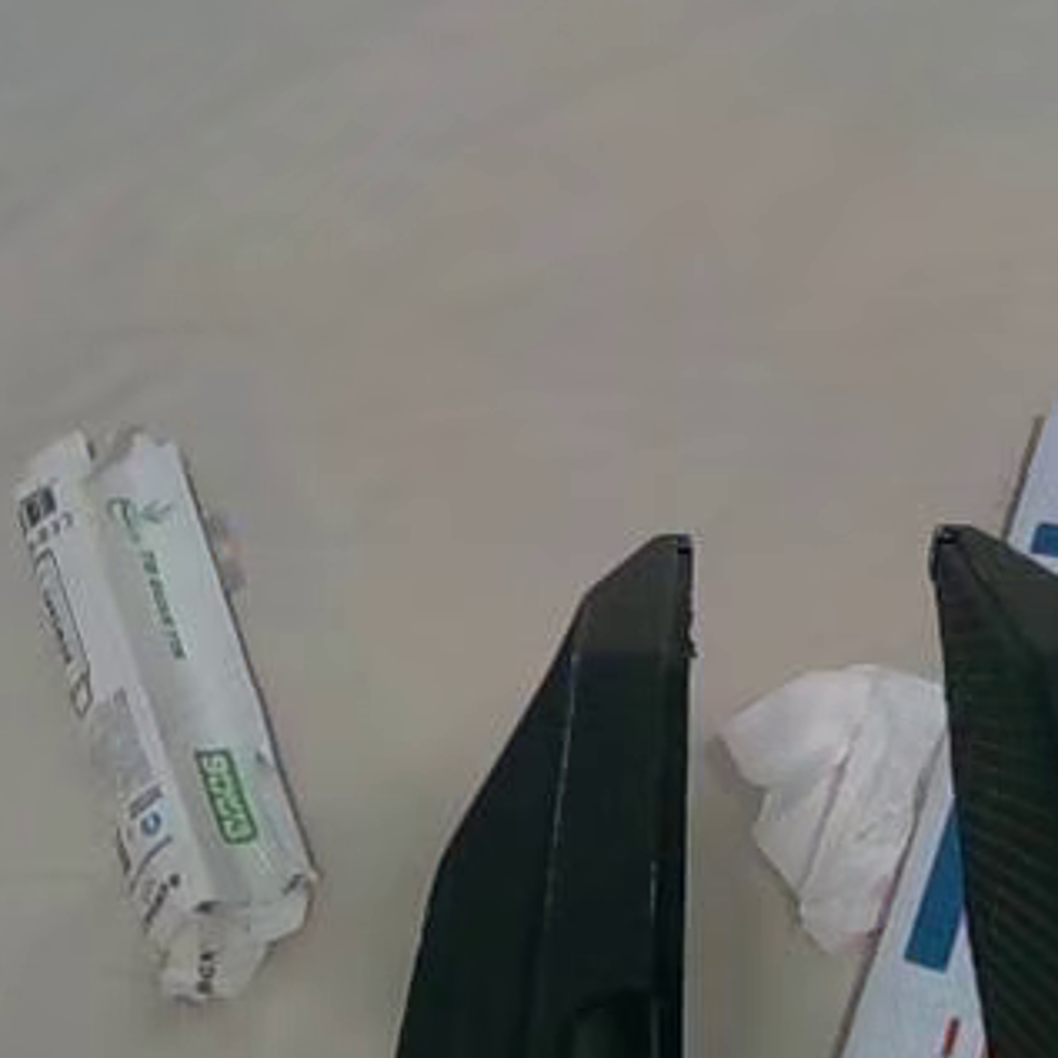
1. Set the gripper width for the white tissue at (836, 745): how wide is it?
around 1.4 inches
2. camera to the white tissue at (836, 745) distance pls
around 10.2 inches
